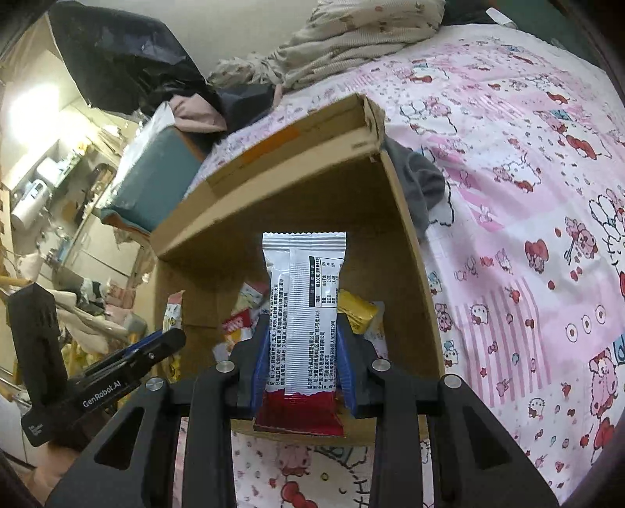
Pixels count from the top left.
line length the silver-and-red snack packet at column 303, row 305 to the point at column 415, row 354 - 14 cm
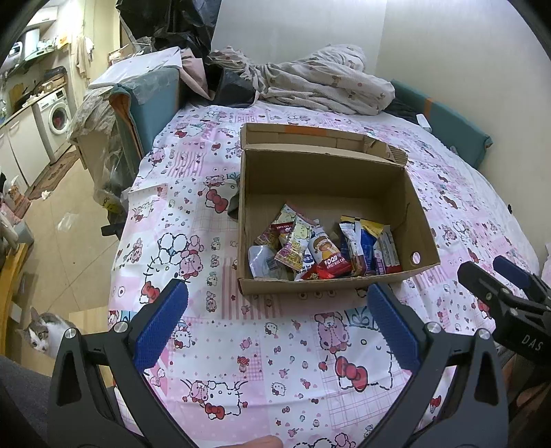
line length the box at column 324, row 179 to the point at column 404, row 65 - 166 cm
